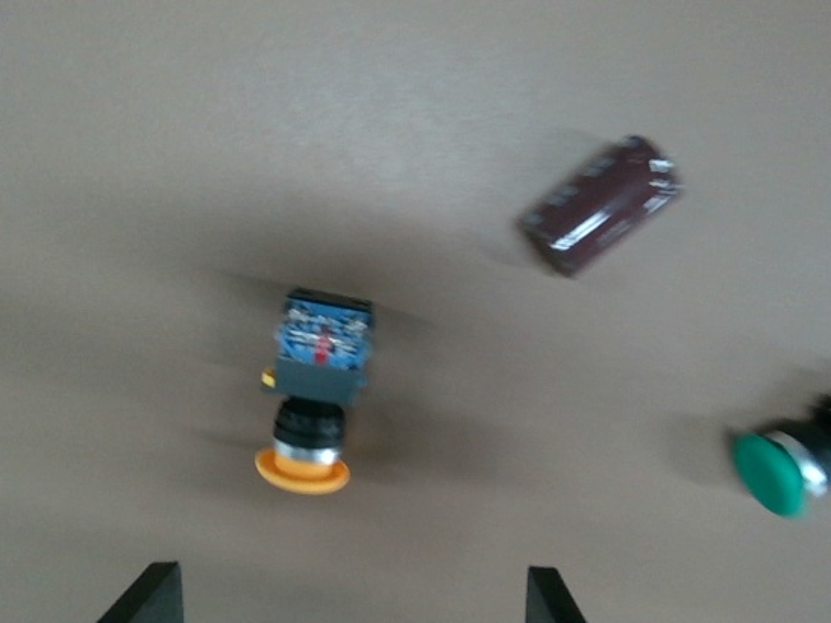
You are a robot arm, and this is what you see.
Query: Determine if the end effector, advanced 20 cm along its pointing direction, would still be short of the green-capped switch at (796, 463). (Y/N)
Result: N
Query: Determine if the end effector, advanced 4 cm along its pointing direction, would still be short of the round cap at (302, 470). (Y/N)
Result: Y
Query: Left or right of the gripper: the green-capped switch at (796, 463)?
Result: That's right.
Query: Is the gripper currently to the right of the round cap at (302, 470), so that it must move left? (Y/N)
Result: Y
